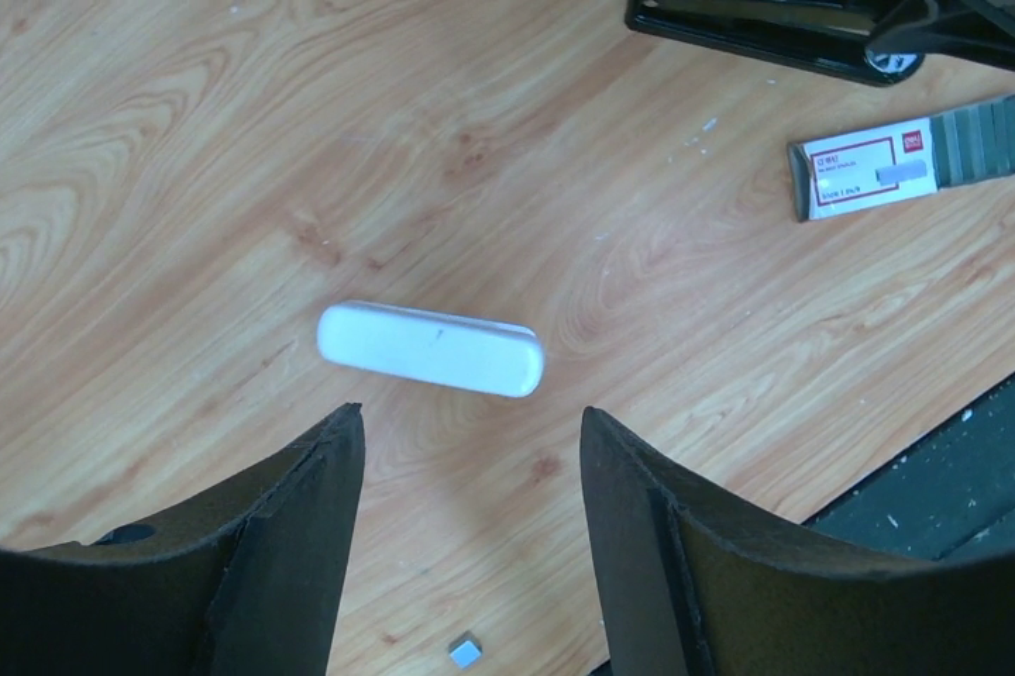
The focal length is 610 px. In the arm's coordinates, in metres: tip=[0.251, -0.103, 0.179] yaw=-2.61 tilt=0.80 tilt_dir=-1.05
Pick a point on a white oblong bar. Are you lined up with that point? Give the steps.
White oblong bar: at (437, 348)
Spot straight below the gripper: (468, 357)
Error right in the picture ≈ -0.014 m
Error up in the picture ≈ 0.004 m
Picture right, in the arm's axes = (cos(yaw), sin(yaw)) = (cos(-2.61), sin(-2.61)) = (-0.862, -0.507)
Picture up, in the arm's axes = (-sin(yaw), cos(yaw)) = (0.507, -0.862)
Move = error right × picture right + error up × picture up = -0.014 × (-0.862, -0.507) + 0.004 × (0.507, -0.862) = (0.014, 0.004) m
New position = tip + move = (0.251, -0.103) + (0.014, 0.004) = (0.265, -0.099) m
Distance to move = √(0.014² + 0.004²) = 0.015 m
Lined up (within 0.02 m)? 0.015 < 0.02, so yes
